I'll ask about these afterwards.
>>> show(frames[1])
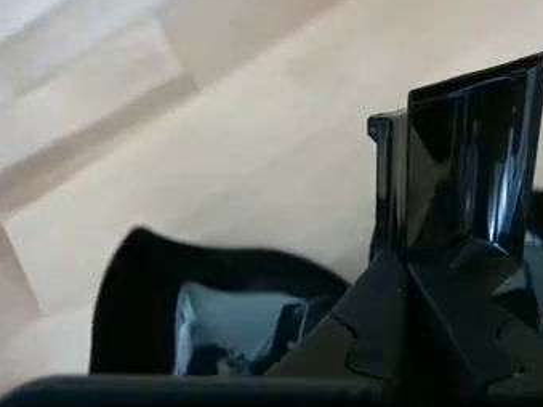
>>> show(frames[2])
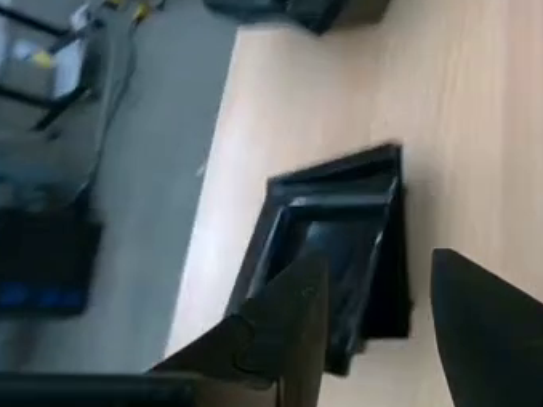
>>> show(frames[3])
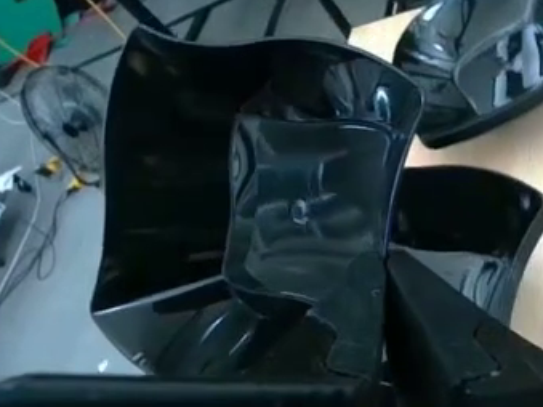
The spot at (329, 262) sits 0.126m from the camera.
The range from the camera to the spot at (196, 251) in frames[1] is 0.216m.
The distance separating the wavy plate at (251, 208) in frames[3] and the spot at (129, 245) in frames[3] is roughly 0.037m.
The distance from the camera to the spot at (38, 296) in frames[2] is 2.521m.
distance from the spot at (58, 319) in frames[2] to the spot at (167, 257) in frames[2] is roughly 0.955m
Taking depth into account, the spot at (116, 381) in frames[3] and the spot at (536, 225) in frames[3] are 0.136m apart.
